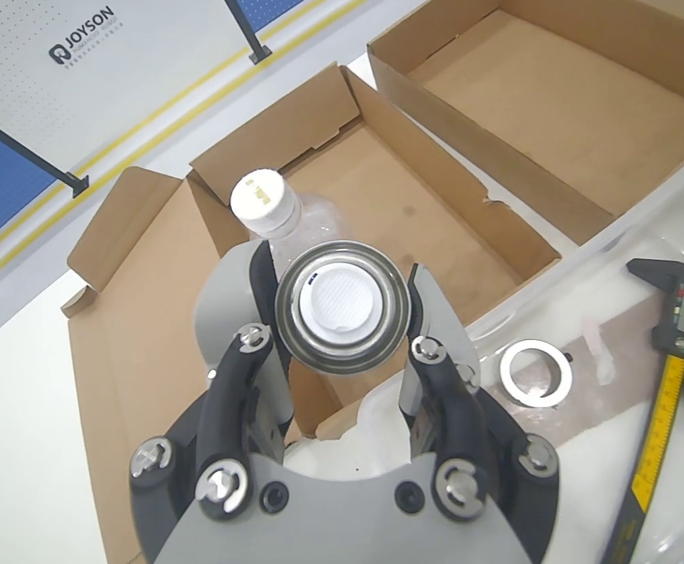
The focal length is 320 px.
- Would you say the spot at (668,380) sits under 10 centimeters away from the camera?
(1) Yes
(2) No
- (2)
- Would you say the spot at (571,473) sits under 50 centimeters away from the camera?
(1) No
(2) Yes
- (2)
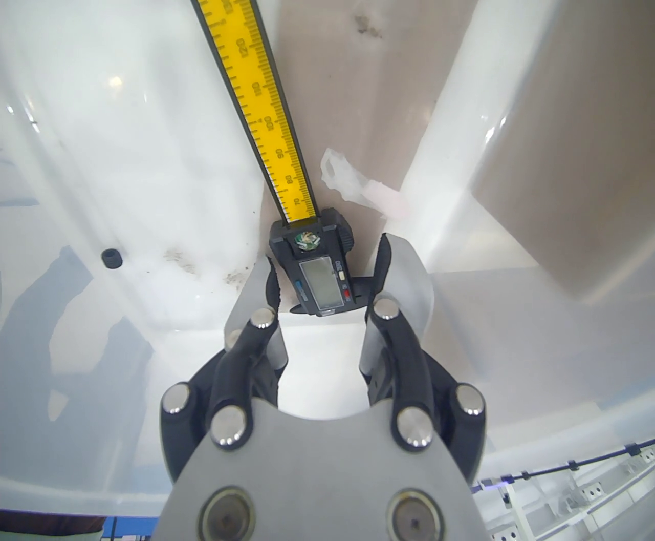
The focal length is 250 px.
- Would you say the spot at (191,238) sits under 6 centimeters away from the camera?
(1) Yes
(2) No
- (2)
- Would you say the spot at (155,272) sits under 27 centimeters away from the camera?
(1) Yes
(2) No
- (1)
